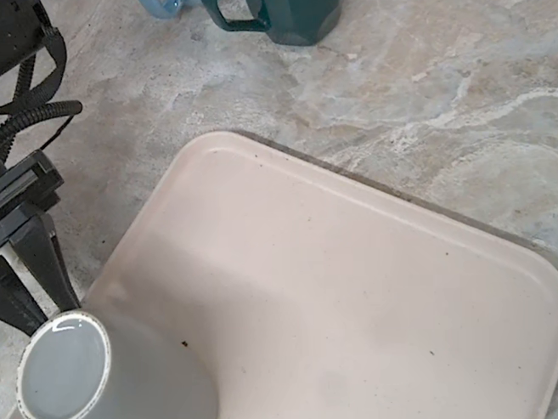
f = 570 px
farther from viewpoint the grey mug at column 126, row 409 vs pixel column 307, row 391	pixel column 307, row 391
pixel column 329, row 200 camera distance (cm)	39.3
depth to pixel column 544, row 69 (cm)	41.1
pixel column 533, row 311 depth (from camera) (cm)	33.8
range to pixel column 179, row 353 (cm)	33.6
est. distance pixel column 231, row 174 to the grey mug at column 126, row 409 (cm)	18.2
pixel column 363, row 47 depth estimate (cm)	45.1
